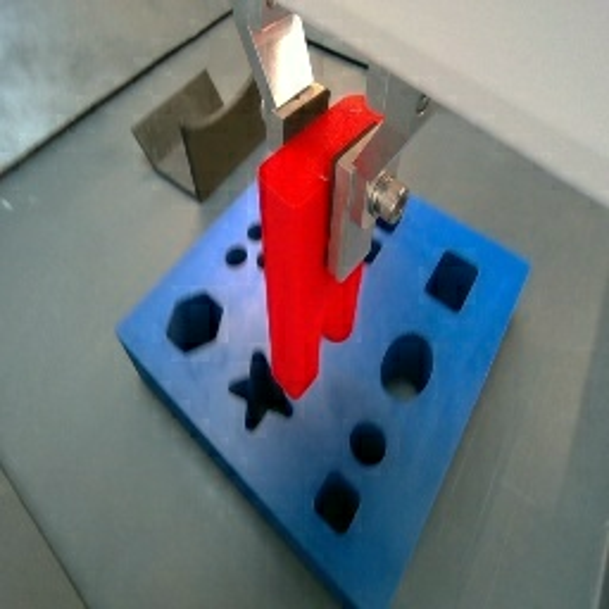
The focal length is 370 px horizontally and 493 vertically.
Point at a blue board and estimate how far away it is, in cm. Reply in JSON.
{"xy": [353, 469], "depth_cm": 22.2}
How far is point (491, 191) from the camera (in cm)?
40.1
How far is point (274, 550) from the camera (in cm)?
24.8
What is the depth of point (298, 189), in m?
0.116
